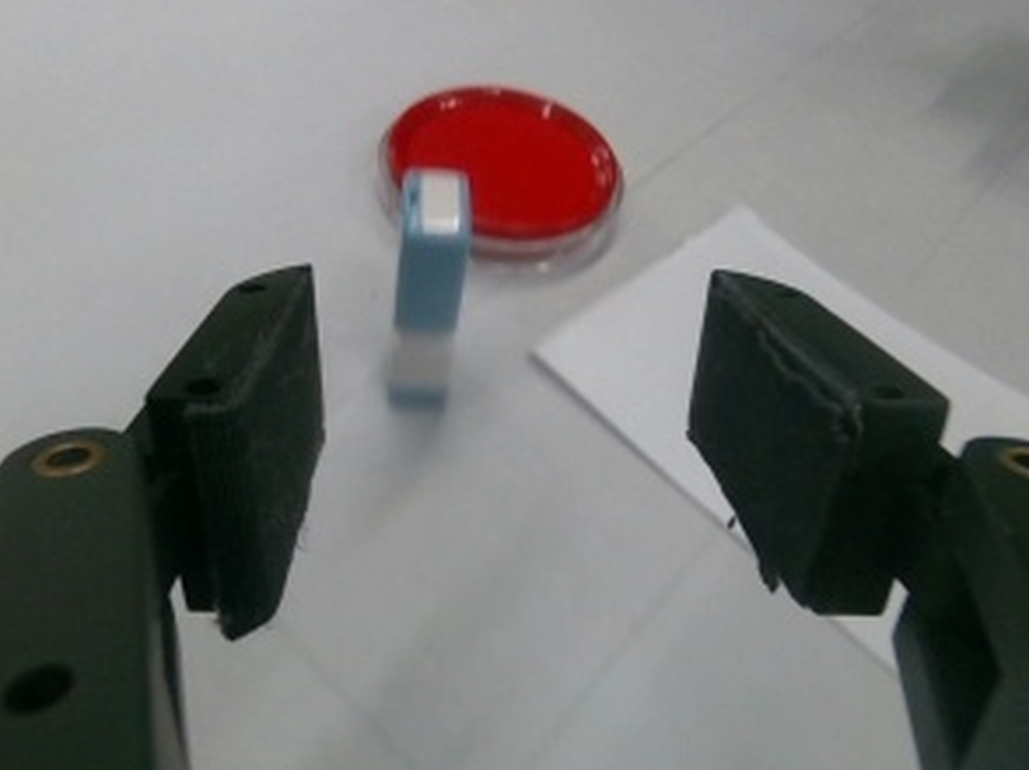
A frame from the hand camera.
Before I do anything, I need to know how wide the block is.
14 millimeters.

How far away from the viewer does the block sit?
166 millimeters.

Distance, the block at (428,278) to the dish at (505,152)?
100 millimeters.

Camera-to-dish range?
248 millimeters.

